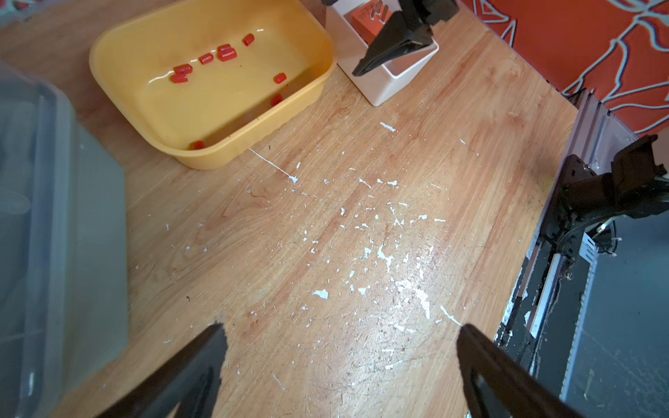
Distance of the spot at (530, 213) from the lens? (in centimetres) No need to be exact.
I'd say 40 centimetres.

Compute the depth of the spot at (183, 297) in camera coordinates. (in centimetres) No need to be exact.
I'd estimate 25 centimetres.

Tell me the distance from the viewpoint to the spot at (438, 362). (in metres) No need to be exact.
About 0.29 metres.

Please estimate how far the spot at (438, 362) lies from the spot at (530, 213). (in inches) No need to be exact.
Best guess: 11 inches.

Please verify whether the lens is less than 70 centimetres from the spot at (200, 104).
Yep

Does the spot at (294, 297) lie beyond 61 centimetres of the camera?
Nope

